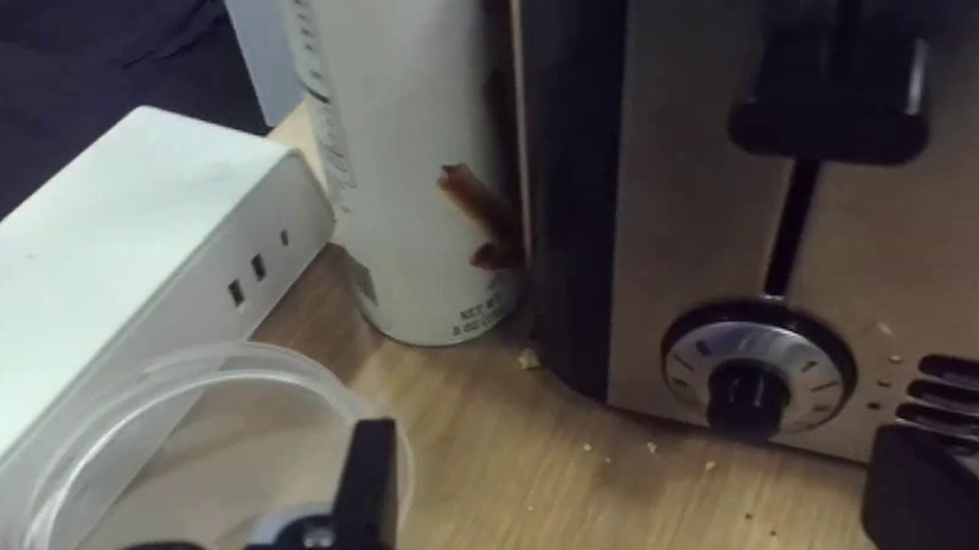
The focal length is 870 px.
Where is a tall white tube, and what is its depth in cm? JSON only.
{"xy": [417, 95], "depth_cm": 23.7}
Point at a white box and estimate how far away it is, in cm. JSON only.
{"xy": [50, 270], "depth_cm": 28.0}
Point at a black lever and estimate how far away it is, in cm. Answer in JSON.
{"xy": [831, 101], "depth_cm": 15.5}
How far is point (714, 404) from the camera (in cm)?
23.8
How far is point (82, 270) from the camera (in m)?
0.279
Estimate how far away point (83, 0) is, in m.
2.237
